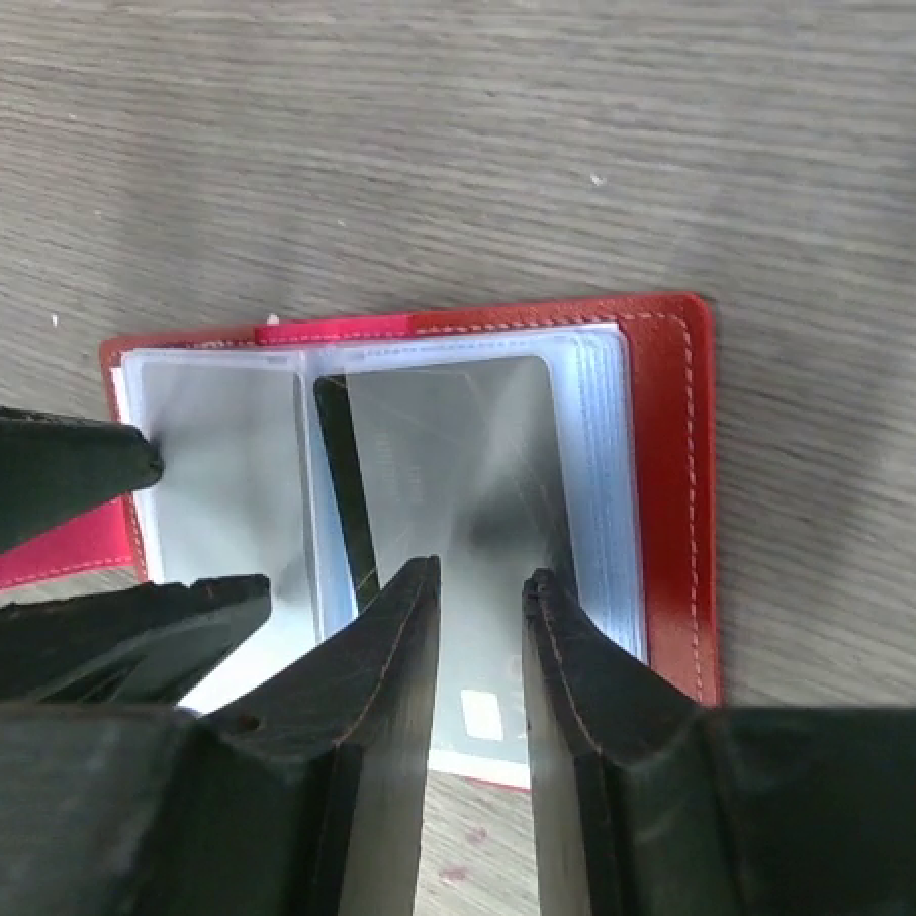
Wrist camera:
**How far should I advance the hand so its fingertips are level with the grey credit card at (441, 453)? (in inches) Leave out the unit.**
0.9

